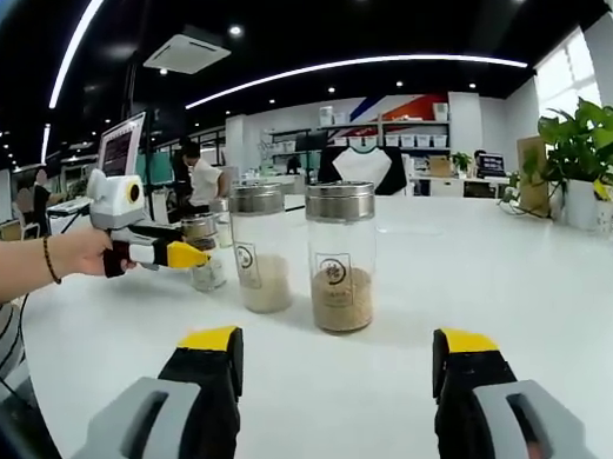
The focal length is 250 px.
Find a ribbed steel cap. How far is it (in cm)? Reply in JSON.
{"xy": [346, 199], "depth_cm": 17.0}
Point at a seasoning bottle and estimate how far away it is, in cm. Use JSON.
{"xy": [207, 275], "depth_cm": 25.5}
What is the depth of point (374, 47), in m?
3.176
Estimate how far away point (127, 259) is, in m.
0.208
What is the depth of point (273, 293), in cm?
22.1
